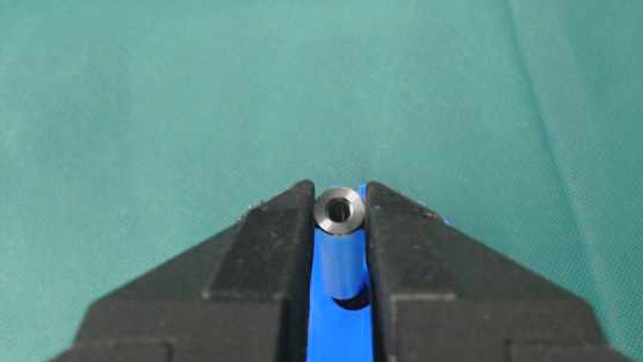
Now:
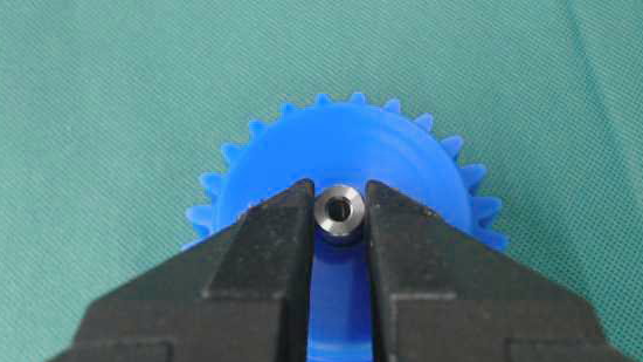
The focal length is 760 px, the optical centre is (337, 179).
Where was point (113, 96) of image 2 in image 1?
[161, 186]
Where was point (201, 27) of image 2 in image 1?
[233, 129]
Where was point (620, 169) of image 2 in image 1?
[581, 249]
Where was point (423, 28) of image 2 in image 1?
[418, 131]
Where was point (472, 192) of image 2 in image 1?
hidden
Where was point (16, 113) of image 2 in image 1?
[80, 199]
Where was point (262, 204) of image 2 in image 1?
on the gripper
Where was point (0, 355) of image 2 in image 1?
out of view
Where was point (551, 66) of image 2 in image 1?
[523, 163]
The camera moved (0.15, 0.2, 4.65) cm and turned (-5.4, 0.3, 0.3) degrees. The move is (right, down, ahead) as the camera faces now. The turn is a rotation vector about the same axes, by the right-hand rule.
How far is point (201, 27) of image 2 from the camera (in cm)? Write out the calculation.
Same point in image 1: (233, 129)
Lens distortion: small
With the camera's turn undone = (233, 129) rotated by (5.4, -0.3, -0.3) degrees = (227, 57)
Parallax in y = 57 − 27 = 30 px
Pixels from centre = 57 − 179 = -122 px
Depth = (focal length × move down − pixels from centre × move ahead) ÷ parallax = (760 × 0.2 − (-122) × 4.65) ÷ 30 = (152 − (-567.3)) ÷ 30 = 719.3 ÷ 30 = 24.0 cm
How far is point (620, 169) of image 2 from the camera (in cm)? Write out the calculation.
Same point in image 1: (581, 249)
Lens distortion: small
With the camera's turn undone = (581, 249) rotated by (5.4, -0.3, -0.3) degrees = (576, 176)
Parallax in x = 576 − 620 = -44 px
Pixels from centre = 576 − 337 = 239 px
Depth = (focal length × move right − pixels from centre × move ahead) ÷ parallax = (760 × 0.15 − 239 × 4.65) ÷ (-44) = (114 − 1111.35) ÷ (-44) = -997.35 ÷ (-44) = 22.7 cm
